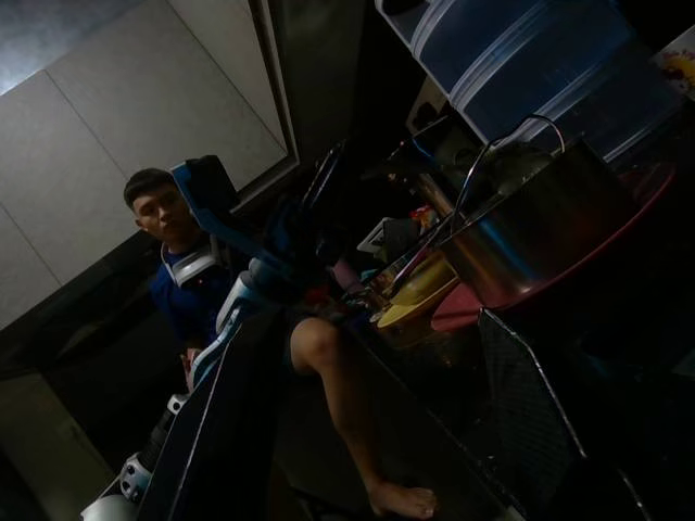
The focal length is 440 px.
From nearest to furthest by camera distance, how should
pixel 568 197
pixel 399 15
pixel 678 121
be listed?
pixel 568 197 → pixel 678 121 → pixel 399 15

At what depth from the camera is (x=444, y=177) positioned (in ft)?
3.133

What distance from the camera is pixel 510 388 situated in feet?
0.286

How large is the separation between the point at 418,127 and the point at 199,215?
1.115 m

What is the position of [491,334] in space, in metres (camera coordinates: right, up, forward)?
(0.033, -0.019, 0.099)

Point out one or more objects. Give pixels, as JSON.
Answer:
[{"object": "person", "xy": [185, 308]}]

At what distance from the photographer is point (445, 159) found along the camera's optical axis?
3.091 ft

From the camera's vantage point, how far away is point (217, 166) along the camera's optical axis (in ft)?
1.079

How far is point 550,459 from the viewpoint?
0.230 feet

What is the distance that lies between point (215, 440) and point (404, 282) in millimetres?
527

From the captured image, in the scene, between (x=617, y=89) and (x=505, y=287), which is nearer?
(x=505, y=287)

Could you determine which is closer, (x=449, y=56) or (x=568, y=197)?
(x=568, y=197)

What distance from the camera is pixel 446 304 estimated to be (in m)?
0.436

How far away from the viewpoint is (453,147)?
3.089ft

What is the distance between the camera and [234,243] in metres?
0.319

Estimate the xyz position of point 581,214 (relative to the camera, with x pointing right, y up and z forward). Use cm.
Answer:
(15.8, 2.6, 29.4)

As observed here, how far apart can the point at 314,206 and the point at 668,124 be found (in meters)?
0.504

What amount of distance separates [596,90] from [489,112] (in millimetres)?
136
